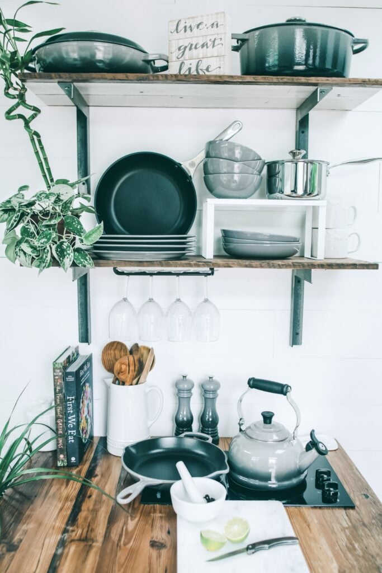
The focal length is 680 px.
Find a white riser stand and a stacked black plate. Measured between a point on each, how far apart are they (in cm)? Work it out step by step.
White riser stand: pixel (265, 203), depth ≈ 166.6 cm
Stacked black plate: pixel (144, 247), depth ≈ 161.6 cm
Difference in the image plane ≈ 31.4 cm
Depth difference = 166.6 - 161.6 = 5.0 cm
Total distance = sqrt(difference in the image plane^2 + depth difference^2) = sqrt(31.4^2 + 5.0^2) = 31.8 cm
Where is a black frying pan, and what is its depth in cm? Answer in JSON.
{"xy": [150, 192], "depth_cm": 180.3}
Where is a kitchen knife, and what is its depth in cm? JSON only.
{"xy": [258, 547], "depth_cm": 143.5}
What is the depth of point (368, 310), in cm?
193.2
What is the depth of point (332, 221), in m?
1.75
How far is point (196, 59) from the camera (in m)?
1.60
